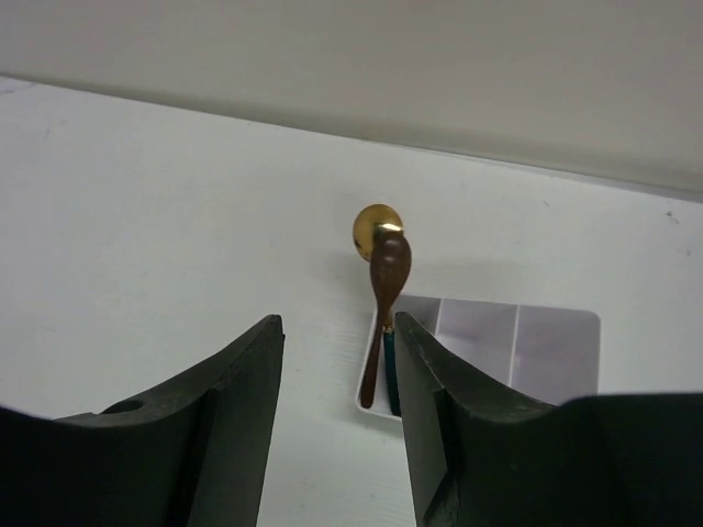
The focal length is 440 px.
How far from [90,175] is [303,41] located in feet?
0.90

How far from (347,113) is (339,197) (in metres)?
0.10

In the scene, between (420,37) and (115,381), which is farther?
(115,381)

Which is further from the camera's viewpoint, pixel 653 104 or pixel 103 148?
pixel 103 148

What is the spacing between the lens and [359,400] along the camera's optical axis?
36.8 cm

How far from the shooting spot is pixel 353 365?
1.311 ft

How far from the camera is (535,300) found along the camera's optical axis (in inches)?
16.61

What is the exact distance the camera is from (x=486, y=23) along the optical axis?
0.34m

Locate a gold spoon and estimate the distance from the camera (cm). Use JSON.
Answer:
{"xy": [371, 230], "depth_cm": 33.5}

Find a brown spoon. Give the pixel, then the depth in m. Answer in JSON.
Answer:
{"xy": [387, 301], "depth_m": 0.336}

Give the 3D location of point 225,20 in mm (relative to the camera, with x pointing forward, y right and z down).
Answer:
(381, -113, -218)

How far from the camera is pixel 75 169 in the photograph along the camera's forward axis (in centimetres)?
47.0

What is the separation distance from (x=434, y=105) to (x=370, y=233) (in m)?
0.18

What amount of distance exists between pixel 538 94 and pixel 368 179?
182 millimetres

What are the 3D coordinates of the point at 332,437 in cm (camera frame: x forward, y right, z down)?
(37.8, -1.9, 14.9)

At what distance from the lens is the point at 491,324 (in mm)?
352

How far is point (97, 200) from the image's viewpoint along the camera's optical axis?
458 millimetres

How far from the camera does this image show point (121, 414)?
6.7 cm

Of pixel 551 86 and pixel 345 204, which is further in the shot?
pixel 345 204
